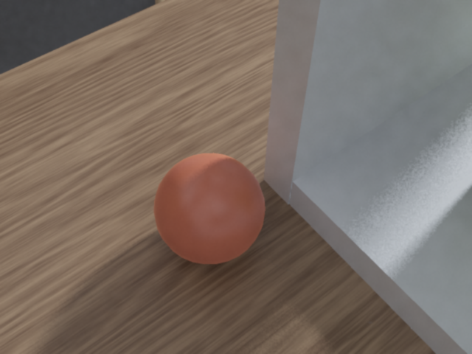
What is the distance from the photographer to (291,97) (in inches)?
6.91

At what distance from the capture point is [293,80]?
0.170 meters

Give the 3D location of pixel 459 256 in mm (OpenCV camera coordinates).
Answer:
(78, 28, 189)

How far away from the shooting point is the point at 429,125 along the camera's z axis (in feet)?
0.734

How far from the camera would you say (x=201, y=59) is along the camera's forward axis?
0.883 feet

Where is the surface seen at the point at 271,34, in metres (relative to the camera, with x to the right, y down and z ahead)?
(0.018, -0.074, 0.281)

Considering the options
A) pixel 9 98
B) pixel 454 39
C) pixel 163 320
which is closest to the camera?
pixel 163 320

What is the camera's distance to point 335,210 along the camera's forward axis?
0.199 metres

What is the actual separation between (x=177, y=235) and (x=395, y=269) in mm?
76

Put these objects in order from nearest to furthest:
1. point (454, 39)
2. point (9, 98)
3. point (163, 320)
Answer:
1. point (163, 320)
2. point (454, 39)
3. point (9, 98)

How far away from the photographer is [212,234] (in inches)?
6.92

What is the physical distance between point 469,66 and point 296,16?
0.129 meters

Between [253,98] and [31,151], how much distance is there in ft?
0.336

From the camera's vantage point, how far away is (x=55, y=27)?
1596 millimetres

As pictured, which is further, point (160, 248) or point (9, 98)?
point (9, 98)

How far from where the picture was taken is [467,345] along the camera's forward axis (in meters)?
0.170

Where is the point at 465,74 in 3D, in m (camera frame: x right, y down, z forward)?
(0.103, -0.046, 0.242)

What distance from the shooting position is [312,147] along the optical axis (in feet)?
0.648

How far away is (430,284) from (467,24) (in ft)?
0.340

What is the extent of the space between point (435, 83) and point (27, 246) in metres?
0.181

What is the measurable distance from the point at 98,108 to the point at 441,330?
170 millimetres

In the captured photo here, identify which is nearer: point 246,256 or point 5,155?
point 246,256
